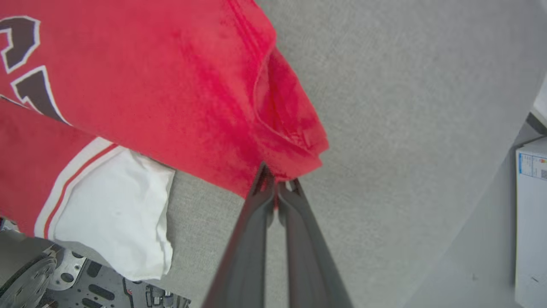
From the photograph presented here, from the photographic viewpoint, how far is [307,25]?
0.583ft

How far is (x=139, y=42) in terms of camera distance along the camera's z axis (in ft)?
0.52

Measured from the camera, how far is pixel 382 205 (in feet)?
0.70

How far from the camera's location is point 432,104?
205mm

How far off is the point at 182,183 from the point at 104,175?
0.07m

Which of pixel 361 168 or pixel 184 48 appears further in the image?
pixel 361 168

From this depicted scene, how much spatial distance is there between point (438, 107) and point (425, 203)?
0.10 metres

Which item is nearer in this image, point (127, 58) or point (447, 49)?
point (127, 58)

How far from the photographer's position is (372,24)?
0.19 meters

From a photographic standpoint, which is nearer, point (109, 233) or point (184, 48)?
point (184, 48)

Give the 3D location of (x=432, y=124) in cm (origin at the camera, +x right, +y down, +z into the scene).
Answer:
(16.3, -2.6, 20.9)

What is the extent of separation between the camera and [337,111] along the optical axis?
0.19 meters

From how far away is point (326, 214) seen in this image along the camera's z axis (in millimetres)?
208

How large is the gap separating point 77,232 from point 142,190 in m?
0.09

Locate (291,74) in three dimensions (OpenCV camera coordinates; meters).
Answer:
(0.017, -0.065, 0.179)

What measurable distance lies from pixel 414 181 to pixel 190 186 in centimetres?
22.5

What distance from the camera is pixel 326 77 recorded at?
0.19 meters
